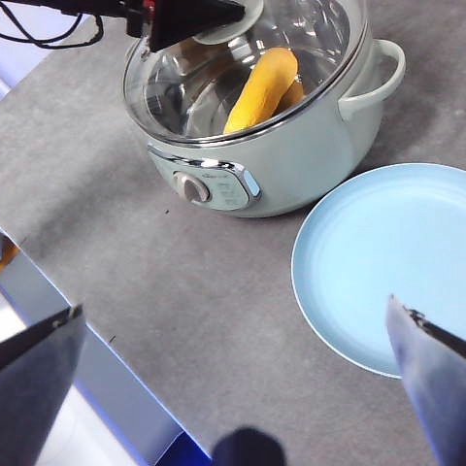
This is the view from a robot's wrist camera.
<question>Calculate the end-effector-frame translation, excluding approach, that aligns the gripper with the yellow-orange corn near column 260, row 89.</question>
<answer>2.1 centimeters to the right / 4.6 centimeters up.</answer>
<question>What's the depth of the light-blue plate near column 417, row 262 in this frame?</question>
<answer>About 38.8 centimeters.</answer>
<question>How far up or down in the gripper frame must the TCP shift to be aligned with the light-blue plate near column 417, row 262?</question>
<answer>9.3 centimeters down.</answer>
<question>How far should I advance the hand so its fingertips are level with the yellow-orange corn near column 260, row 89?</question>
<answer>About 35.1 centimeters.</answer>
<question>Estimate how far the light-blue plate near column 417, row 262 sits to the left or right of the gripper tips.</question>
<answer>15.7 centimeters to the right.</answer>
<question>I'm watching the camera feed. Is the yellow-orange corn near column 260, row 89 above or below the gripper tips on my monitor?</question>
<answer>Above.</answer>
